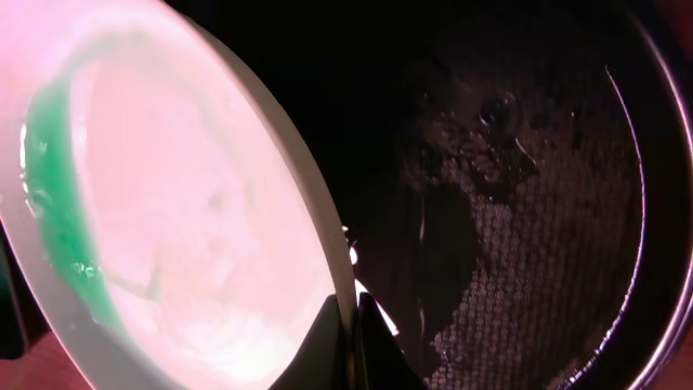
Q1. How far should you strafe to line up with the wet tray seen at (520, 217) (metres)?
A1. Best guess: 0.088 m right.

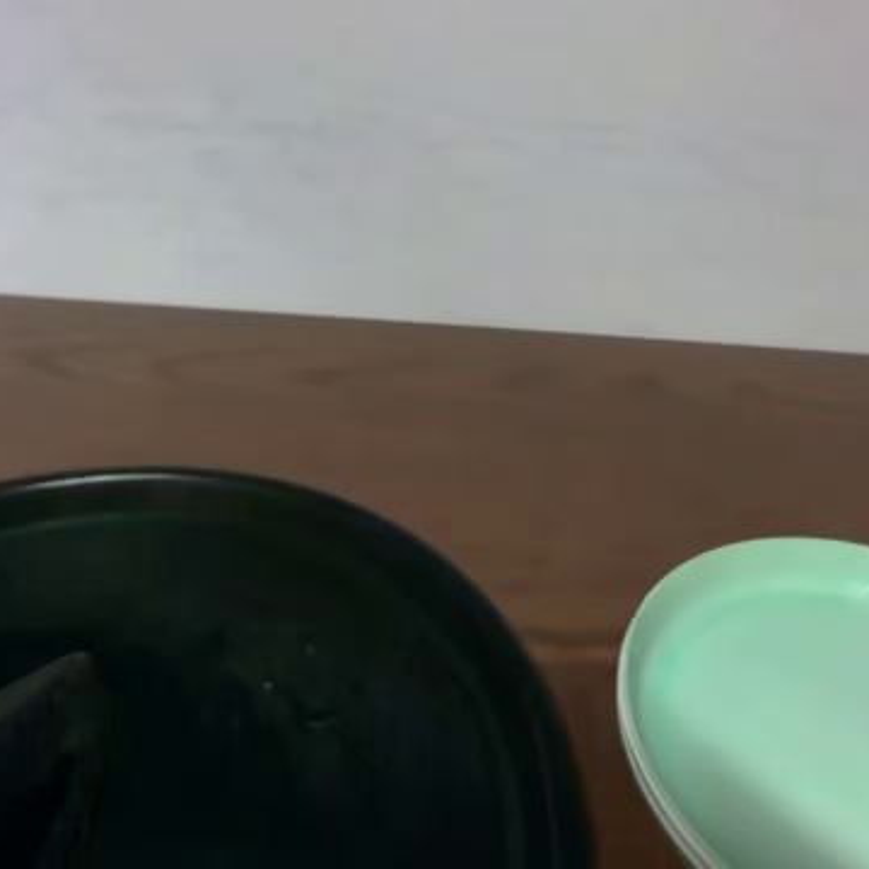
Q2. How far should you strafe to line up with the black tray seen at (201, 631) (metres)?
A2. Best guess: 0.117 m left.

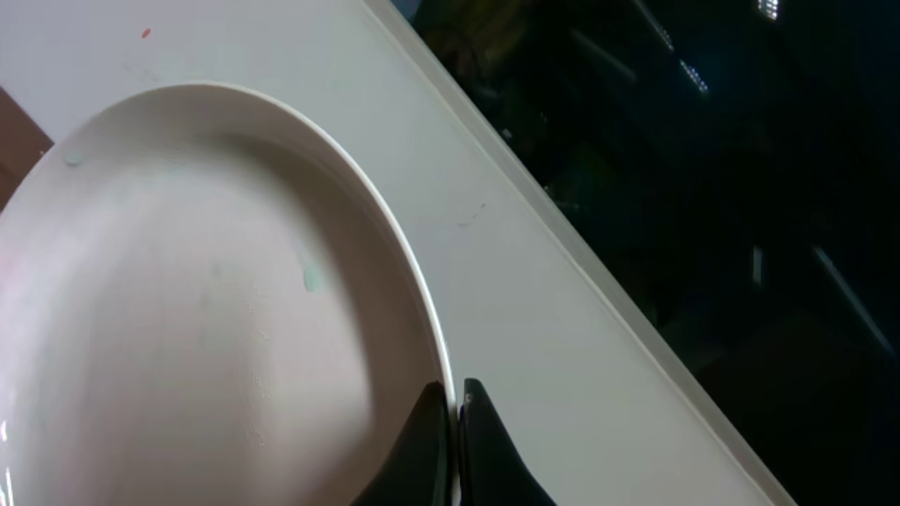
Q3. How far should you strafe to line up with the plate seen at (211, 309) (metres)?
A3. Best guess: 0.070 m left.

